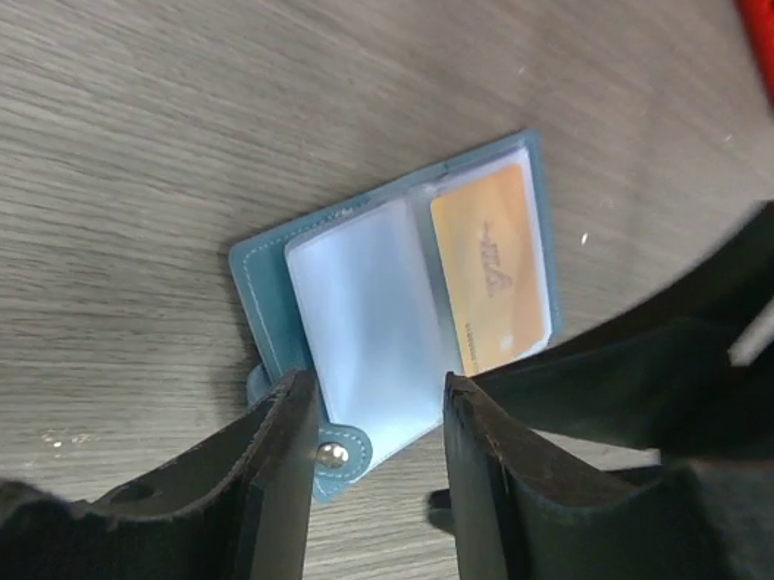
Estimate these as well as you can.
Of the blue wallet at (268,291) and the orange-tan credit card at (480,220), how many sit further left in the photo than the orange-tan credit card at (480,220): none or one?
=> one
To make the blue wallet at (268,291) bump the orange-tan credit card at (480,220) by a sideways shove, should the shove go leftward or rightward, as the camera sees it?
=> rightward
